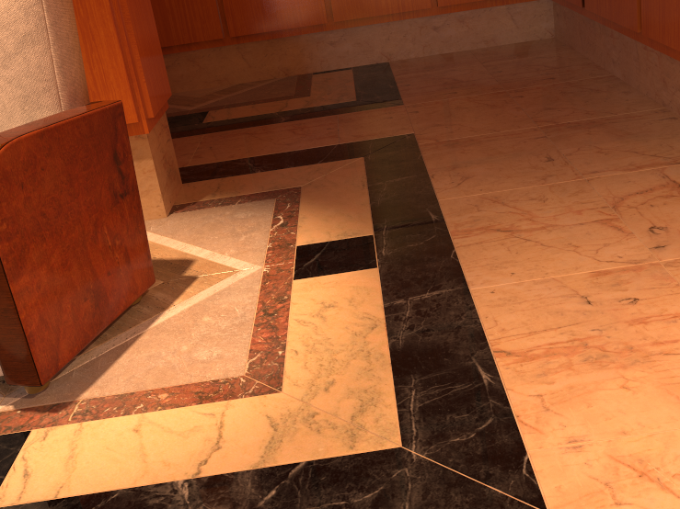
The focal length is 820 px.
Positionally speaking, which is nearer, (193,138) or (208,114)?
(193,138)

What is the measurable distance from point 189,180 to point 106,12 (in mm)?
865

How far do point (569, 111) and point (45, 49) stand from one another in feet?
7.18

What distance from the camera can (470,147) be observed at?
10.4ft

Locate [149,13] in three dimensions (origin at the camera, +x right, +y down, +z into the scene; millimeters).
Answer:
(-694, -879, 2944)

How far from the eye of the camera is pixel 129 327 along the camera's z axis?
2236 millimetres

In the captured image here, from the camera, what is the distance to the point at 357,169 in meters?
3.14

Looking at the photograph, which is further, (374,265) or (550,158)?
(550,158)

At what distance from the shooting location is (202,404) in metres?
1.84

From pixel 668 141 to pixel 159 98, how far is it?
73.1 inches

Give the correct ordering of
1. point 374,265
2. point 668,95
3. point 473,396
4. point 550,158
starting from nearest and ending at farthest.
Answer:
1. point 473,396
2. point 374,265
3. point 550,158
4. point 668,95

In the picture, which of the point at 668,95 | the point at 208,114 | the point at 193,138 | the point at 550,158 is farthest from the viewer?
the point at 208,114

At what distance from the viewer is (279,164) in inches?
132

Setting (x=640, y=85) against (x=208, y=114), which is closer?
(x=640, y=85)

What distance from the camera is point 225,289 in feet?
7.72

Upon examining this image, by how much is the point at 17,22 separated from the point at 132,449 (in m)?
1.11

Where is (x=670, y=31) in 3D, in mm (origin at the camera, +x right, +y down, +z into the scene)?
(1242, -836, 2954)

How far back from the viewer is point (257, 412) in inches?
70.1

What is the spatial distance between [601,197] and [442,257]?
609 millimetres

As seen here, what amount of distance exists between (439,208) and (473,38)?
2550 mm

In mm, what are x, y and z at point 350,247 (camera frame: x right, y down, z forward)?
(31, -22, 2484)

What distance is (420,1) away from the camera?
4.73 meters

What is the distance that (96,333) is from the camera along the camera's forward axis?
2.12 meters
